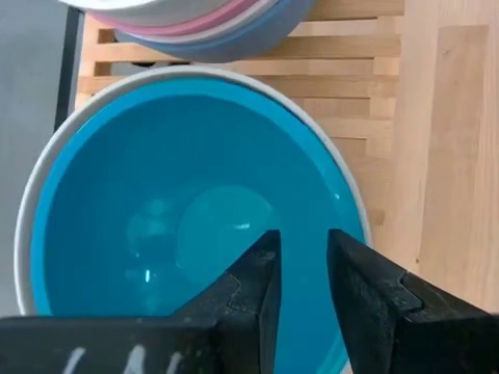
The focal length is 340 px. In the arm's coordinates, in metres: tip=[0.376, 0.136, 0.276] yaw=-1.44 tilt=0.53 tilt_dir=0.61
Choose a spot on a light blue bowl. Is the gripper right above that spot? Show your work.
Light blue bowl: pixel (257, 37)
Spot straight below the gripper: (352, 235)
Gap right in the image ≈ -0.029 m
Gap up in the image ≈ 0.097 m
Image right, in the arm's axes = (cos(yaw), sin(yaw)) = (cos(-1.44), sin(-1.44)) = (0.130, -0.991)
Image up, in the arm's axes = (-sin(yaw), cos(yaw)) = (0.991, 0.130)
Move = gap right · image right + gap up · image up = -0.029 · (0.130, -0.991) + 0.097 · (0.991, 0.130) = (0.092, 0.041) m
Target = tip + move = (0.376, 0.136) + (0.092, 0.041) = (0.468, 0.177) m
Distance to move = √(0.092² + 0.041²) = 0.101 m
Lined up (within 0.02 m)? 0.101 ≥ 0.02, so no
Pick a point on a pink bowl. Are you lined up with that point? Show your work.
Pink bowl: pixel (202, 24)
Spot straight below the gripper: (352, 235)
Gap right in the image ≈ -0.044 m
Gap up in the image ≈ 0.090 m
Image right, in the arm's axes = (cos(yaw), sin(yaw)) = (cos(-1.44), sin(-1.44)) = (0.130, -0.991)
Image up, in the arm's axes = (-sin(yaw), cos(yaw)) = (0.991, 0.130)
Move = gap right · image right + gap up · image up = -0.044 · (0.130, -0.991) + 0.090 · (0.991, 0.130) = (0.083, 0.055) m
Target = tip + move = (0.376, 0.136) + (0.083, 0.055) = (0.459, 0.191) m
Distance to move = √(0.083² + 0.055²) = 0.100 m
Lined up (within 0.02 m)? 0.100 ≥ 0.02, so no
